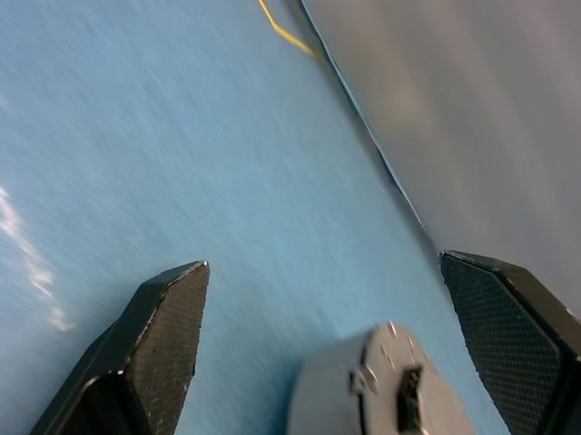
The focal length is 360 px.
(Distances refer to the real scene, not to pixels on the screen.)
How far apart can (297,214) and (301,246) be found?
0.98 inches

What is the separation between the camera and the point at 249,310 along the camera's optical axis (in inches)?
5.99

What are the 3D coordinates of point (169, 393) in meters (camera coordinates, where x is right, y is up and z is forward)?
(-0.025, -0.036, 0.073)

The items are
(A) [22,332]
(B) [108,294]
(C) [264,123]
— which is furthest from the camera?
(C) [264,123]

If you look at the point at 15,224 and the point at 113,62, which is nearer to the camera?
the point at 15,224

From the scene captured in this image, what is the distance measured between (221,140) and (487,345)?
0.516 ft

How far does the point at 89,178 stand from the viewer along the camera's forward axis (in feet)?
0.39

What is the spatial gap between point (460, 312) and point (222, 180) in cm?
12.3

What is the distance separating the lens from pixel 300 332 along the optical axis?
0.18 m

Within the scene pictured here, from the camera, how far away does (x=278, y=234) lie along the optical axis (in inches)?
7.95

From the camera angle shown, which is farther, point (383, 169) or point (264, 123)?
point (383, 169)

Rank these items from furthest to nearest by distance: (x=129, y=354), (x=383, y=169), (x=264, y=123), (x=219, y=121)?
(x=383, y=169) > (x=264, y=123) > (x=219, y=121) > (x=129, y=354)

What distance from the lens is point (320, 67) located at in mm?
509

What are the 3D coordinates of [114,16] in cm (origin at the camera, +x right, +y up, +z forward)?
(-8.2, 9.6, 16.6)

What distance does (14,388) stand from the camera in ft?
0.25

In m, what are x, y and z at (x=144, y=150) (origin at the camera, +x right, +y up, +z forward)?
(-0.059, 0.028, 0.144)

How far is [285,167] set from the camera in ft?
0.81

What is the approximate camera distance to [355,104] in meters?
0.51

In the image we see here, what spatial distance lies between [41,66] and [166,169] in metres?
0.06

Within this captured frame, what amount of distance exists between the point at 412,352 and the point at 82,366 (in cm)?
11.8

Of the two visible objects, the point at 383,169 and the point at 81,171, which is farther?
the point at 383,169

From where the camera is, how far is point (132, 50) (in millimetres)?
166
